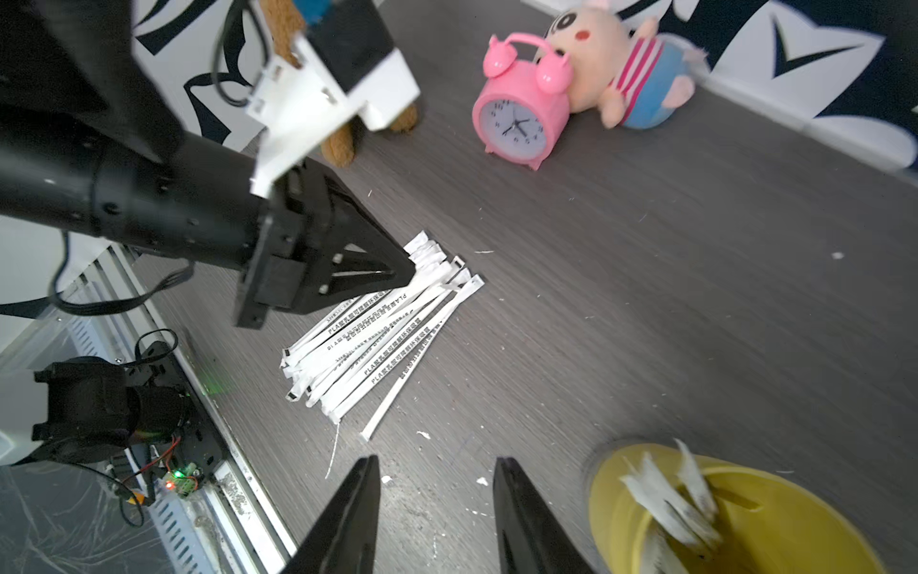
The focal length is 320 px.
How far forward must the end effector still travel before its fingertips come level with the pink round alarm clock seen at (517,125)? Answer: About 13.7 inches along the axis.
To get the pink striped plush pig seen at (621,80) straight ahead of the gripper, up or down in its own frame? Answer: You'd move up.
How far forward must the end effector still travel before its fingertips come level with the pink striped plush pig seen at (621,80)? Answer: About 13.5 inches along the axis.
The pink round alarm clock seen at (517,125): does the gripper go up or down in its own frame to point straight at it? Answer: Move up.
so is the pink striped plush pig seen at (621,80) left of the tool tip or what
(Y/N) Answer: N
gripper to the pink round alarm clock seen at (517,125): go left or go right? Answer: I'd say right.
